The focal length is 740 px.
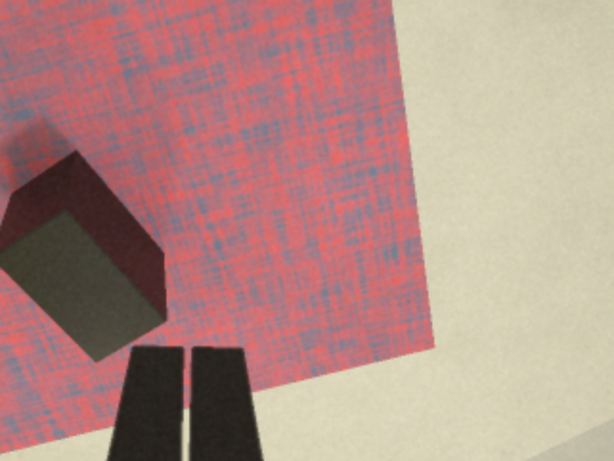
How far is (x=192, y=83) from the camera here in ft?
0.767

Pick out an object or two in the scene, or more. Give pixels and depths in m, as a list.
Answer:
- block (83, 257): 0.211 m

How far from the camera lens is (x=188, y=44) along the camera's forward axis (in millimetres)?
227

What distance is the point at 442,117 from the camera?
259 mm

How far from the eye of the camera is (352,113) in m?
0.251

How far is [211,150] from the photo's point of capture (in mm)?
247
